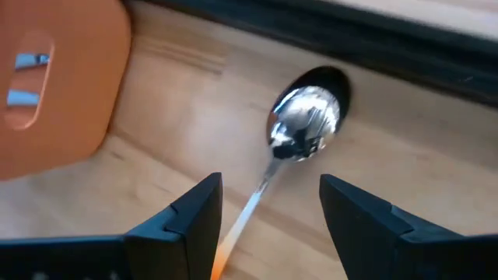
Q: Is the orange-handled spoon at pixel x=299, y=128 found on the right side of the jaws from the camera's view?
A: Yep.
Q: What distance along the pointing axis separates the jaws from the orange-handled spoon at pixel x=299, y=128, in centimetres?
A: ~1.9 cm.
